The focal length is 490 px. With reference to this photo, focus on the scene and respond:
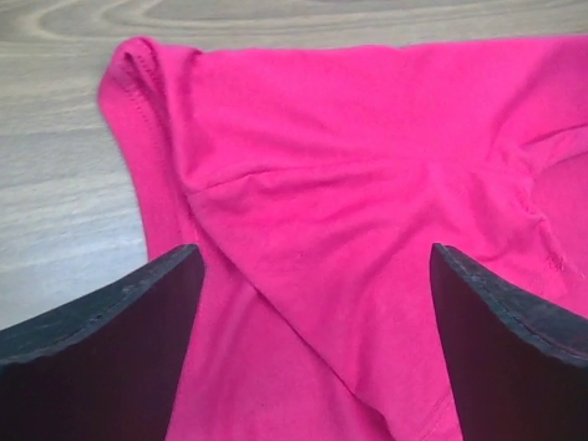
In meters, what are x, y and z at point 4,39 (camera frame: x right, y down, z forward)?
(-0.157, -0.099, 0.274)

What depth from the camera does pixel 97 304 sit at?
3.97 inches

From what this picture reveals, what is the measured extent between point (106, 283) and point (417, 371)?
0.586ft

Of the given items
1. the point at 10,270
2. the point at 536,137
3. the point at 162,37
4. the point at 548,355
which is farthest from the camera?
the point at 536,137

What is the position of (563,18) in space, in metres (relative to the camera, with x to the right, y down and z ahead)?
(0.196, -0.147, 0.331)

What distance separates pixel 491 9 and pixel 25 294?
33.6cm

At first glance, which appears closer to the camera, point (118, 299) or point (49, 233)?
point (118, 299)

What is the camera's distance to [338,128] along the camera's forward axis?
289 millimetres

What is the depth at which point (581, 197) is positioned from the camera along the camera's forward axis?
1.027ft

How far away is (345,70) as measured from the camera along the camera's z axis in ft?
0.964

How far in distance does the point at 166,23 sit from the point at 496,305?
262mm

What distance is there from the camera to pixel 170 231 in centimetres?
27.1

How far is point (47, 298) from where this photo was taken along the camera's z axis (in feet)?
0.856

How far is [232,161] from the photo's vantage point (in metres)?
0.275

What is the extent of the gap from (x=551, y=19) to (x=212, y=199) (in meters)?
0.272

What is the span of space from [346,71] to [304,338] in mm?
160

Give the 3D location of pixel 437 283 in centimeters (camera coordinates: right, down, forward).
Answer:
(4.2, 1.8, 14.1)

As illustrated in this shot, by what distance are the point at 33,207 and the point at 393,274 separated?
199 millimetres

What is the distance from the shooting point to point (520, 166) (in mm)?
301

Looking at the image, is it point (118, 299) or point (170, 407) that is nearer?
point (118, 299)

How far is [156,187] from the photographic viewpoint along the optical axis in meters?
0.273

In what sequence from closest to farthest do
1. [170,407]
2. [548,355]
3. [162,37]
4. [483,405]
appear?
1. [548,355]
2. [483,405]
3. [170,407]
4. [162,37]
